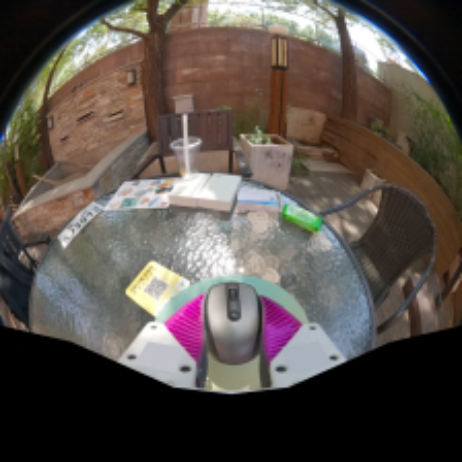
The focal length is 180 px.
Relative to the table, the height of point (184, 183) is 3.1 centimetres.
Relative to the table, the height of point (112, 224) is 0.0 centimetres.
